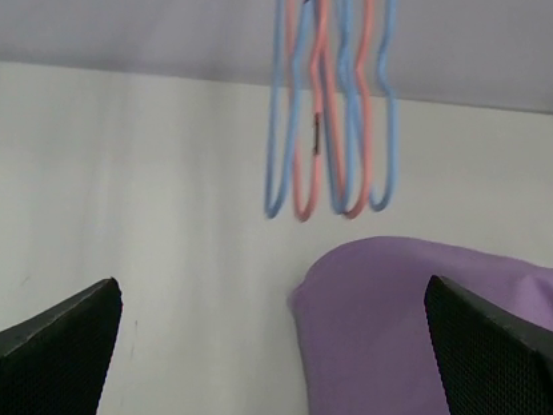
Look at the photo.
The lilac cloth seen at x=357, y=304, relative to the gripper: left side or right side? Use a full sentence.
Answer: With the gripper as reference, the lilac cloth seen at x=357, y=304 sits to the right.
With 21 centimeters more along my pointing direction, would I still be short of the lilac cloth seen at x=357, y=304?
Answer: No.
